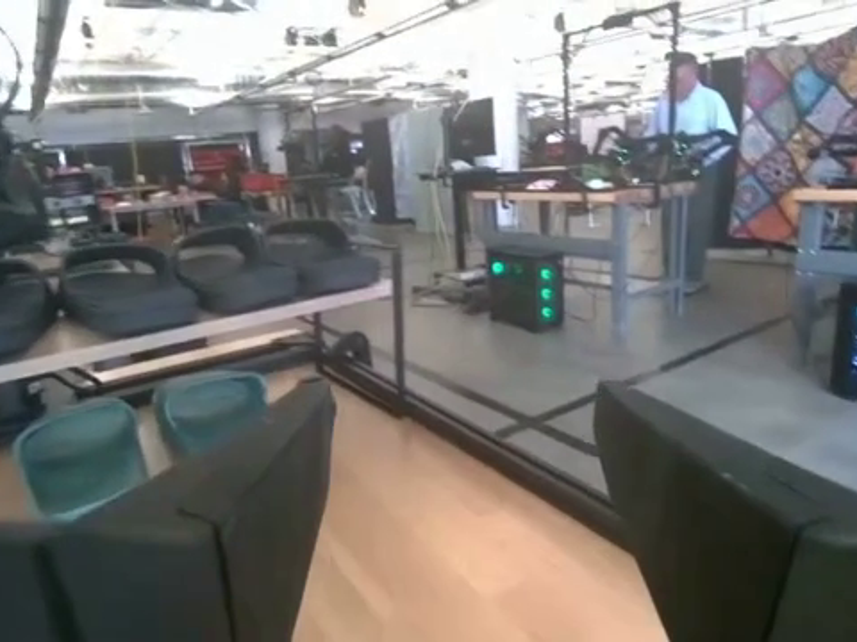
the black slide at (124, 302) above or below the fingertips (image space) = above
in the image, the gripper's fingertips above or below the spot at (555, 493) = above
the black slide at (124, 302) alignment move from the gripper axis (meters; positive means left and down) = [+0.249, +0.098]
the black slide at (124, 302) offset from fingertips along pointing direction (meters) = 0.351
